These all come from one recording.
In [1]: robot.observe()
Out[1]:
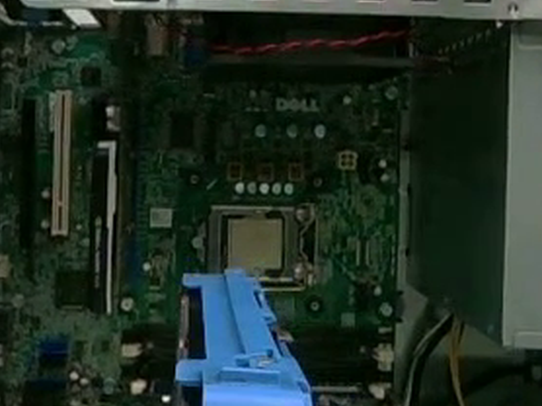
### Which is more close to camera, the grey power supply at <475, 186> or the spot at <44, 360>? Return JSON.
{"estimate": "grey power supply at <475, 186>"}

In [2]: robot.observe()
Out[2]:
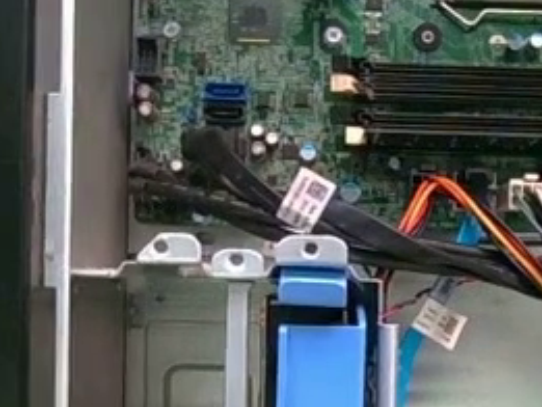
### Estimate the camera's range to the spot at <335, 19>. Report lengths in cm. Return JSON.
{"estimate_cm": 34.6}

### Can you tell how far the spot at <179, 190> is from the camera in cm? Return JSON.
{"estimate_cm": 29.6}

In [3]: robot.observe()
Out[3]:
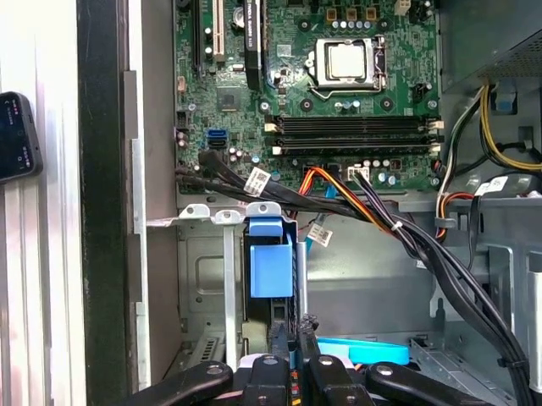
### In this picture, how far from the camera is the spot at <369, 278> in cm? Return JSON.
{"estimate_cm": 32.8}

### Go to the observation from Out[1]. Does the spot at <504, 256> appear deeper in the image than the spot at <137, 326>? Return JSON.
{"estimate": false}

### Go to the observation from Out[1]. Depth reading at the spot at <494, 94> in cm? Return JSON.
{"estimate_cm": 35.4}

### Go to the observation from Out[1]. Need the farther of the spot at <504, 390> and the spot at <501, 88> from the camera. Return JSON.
{"estimate": "spot at <504, 390>"}

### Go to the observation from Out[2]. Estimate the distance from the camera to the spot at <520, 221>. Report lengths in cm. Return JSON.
{"estimate_cm": 33.4}

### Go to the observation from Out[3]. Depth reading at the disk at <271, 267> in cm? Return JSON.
{"estimate_cm": 16.8}

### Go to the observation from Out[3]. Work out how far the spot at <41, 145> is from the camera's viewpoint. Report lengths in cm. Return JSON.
{"estimate_cm": 31.8}

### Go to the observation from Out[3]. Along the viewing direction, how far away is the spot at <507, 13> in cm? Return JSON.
{"estimate_cm": 23.4}

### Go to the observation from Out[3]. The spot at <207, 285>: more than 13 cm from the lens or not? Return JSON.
{"estimate": true}

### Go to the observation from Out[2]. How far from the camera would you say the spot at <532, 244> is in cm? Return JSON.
{"estimate_cm": 34.0}

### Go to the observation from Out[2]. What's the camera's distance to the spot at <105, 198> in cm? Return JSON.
{"estimate_cm": 30.8}

